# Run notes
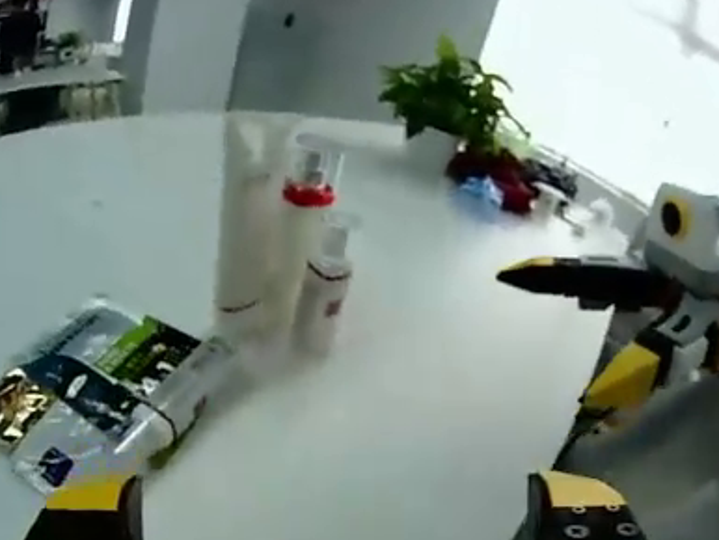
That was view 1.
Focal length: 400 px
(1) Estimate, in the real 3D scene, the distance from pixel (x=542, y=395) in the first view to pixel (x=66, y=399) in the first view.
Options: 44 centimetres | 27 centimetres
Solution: 44 centimetres
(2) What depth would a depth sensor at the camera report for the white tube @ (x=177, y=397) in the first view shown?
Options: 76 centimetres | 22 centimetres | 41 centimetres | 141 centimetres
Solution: 22 centimetres
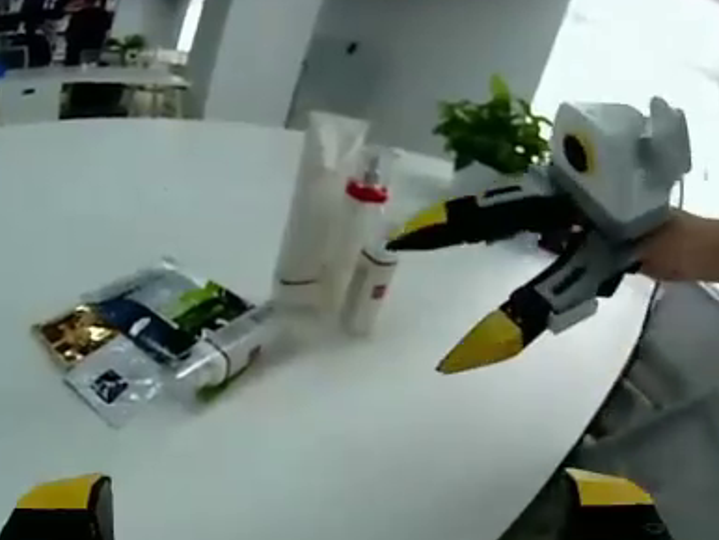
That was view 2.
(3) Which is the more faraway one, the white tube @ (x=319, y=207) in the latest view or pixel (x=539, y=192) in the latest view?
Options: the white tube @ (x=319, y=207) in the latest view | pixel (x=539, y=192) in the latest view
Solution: the white tube @ (x=319, y=207) in the latest view
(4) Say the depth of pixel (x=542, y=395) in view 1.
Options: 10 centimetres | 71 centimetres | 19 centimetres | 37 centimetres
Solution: 37 centimetres
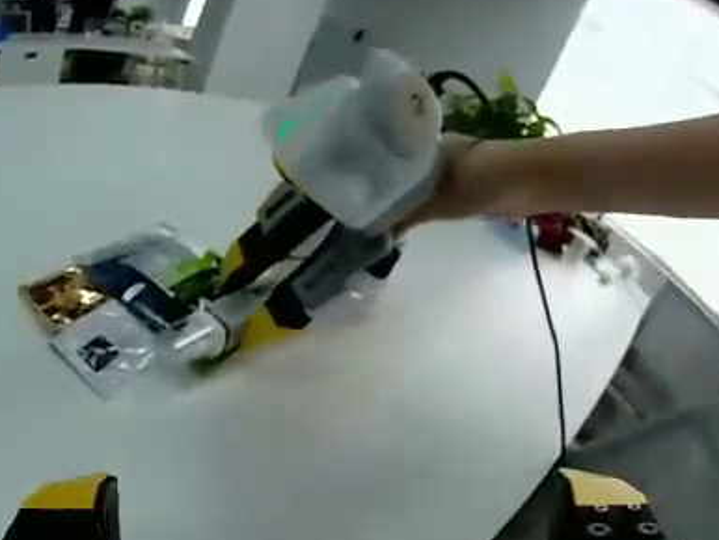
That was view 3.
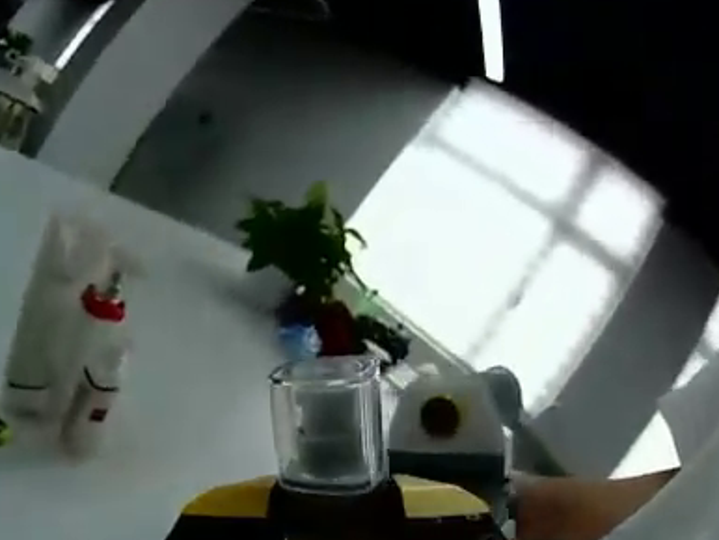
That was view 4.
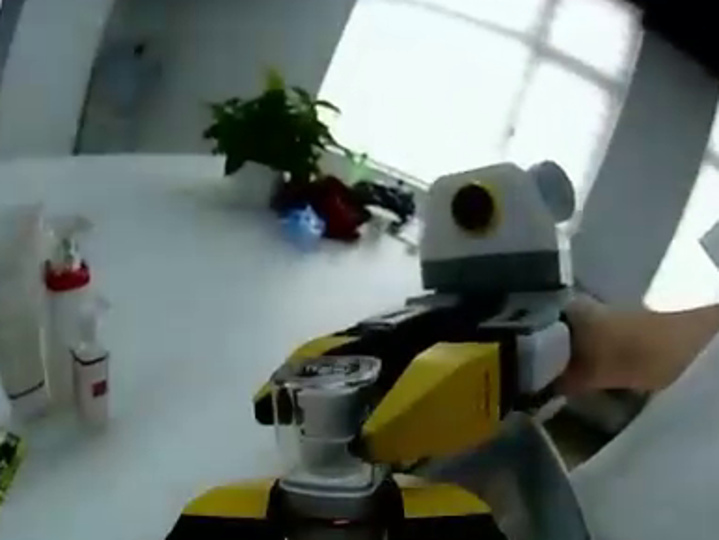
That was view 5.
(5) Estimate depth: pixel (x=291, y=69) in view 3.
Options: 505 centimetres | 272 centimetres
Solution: 272 centimetres
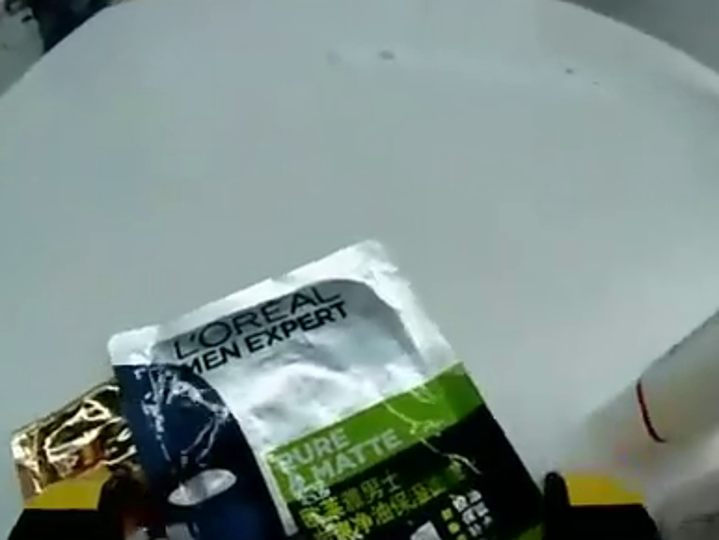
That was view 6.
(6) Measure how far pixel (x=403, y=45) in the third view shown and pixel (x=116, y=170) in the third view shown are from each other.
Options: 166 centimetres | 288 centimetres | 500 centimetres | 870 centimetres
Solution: 288 centimetres
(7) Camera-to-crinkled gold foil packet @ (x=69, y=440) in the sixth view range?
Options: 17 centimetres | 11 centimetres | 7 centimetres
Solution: 11 centimetres
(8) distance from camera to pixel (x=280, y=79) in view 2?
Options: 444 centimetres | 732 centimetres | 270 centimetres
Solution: 270 centimetres
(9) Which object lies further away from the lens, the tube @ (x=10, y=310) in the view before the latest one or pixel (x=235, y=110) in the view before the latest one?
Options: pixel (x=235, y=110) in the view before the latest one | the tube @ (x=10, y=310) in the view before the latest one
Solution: pixel (x=235, y=110) in the view before the latest one
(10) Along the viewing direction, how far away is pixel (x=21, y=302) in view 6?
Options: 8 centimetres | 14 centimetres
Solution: 14 centimetres
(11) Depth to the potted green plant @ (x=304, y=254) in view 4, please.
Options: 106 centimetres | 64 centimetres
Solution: 106 centimetres
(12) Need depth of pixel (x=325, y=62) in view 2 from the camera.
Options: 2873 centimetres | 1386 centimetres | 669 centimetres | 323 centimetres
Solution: 323 centimetres
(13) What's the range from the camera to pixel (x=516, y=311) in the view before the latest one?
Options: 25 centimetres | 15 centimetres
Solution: 15 centimetres
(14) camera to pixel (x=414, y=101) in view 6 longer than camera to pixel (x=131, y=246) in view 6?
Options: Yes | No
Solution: Yes
